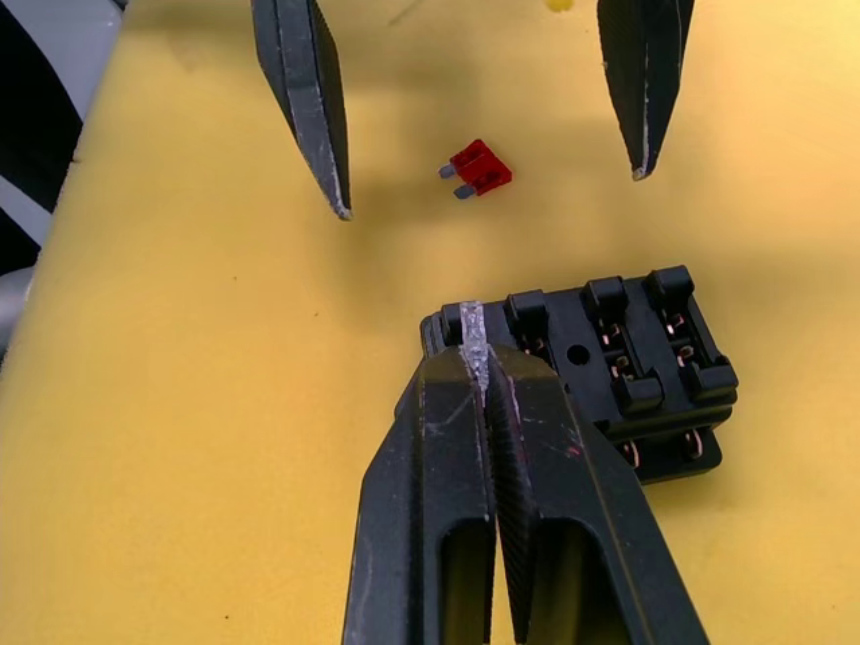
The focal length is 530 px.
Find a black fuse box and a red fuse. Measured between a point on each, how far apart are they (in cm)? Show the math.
Black fuse box: at (632, 350), depth ≈ 12.2 cm
Red fuse: at (476, 164), depth ≈ 16.9 cm
Gap across the image ≈ 6.6 cm
Depth gap = 16.9 − 12.2 = 4.7 cm
Straight-line distance = √(gap across the image² + depth gap²) = √(6.6² + 4.7²) = 8.1 cm
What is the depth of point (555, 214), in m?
0.165
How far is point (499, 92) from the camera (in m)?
0.188
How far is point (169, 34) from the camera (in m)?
0.203
